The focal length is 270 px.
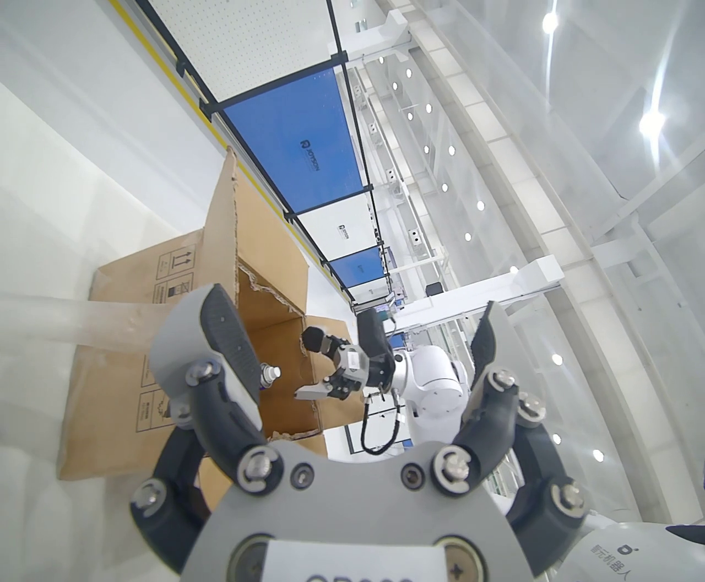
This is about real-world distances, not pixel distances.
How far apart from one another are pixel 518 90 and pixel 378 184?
3.259 metres

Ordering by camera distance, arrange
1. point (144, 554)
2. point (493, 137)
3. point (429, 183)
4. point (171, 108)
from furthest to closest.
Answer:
1. point (429, 183)
2. point (493, 137)
3. point (171, 108)
4. point (144, 554)

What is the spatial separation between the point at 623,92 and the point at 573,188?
145.6 cm

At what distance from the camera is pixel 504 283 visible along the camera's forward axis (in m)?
4.669

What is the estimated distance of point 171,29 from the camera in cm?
145.6

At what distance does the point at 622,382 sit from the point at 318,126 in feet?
17.738

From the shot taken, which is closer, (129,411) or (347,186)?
(129,411)

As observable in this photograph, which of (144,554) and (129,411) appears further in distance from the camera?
(144,554)

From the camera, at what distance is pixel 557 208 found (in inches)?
172.17

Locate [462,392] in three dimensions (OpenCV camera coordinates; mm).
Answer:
(176, 170, 437)

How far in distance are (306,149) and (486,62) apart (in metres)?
4.780

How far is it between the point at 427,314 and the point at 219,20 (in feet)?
15.698

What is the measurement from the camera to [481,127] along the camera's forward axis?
4.939 m

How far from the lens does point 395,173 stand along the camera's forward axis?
6669 mm

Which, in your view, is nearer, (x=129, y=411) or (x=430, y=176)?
(x=129, y=411)

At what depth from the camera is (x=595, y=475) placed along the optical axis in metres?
4.229

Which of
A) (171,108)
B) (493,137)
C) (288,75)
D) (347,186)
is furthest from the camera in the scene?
(493,137)

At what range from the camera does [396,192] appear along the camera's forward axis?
6.651 metres

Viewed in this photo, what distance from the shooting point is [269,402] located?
48.9cm

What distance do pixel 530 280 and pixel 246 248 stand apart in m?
5.081

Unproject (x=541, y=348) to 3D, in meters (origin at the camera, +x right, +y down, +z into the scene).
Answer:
(3.563, 1.122, 5.001)

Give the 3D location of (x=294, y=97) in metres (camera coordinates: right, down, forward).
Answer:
(-0.495, -1.506, 1.992)

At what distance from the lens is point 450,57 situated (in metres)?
5.348
